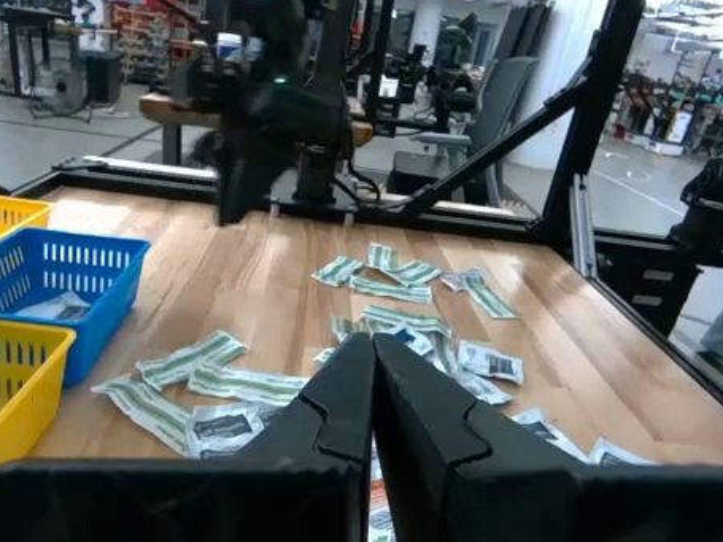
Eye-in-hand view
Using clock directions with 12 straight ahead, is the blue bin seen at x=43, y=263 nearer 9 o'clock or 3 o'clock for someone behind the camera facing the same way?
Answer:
9 o'clock
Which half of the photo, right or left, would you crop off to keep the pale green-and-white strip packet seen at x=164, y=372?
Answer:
Right
